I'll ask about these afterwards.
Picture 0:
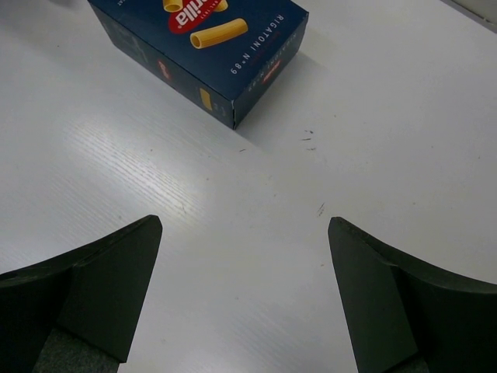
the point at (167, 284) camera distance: 0.33 m
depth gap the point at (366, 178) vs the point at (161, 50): 0.06 m
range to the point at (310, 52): 0.40 m
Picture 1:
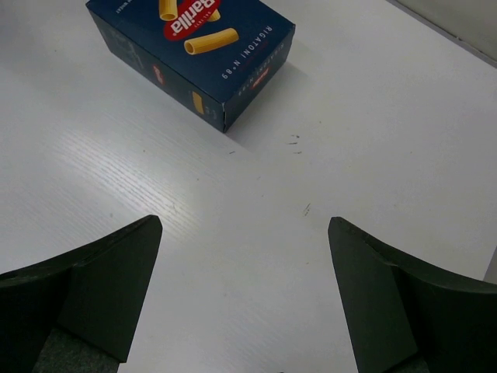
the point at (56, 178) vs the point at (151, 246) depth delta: 0.22 m
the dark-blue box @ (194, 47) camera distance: 0.33 m
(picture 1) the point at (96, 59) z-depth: 0.40 m
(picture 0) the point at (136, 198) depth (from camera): 0.35 m
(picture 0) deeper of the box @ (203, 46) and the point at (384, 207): The point at (384, 207)
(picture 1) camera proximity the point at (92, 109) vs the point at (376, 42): The point at (92, 109)
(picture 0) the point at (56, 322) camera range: 0.07 m
